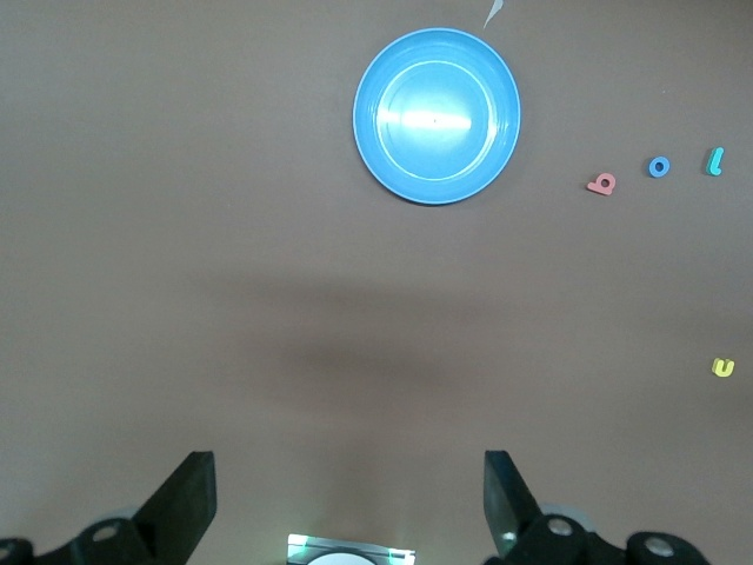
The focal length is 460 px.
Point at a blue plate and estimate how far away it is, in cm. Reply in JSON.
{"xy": [438, 100], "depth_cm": 54.5}
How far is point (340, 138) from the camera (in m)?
0.562
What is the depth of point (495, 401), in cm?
63.8
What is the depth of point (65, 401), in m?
0.639
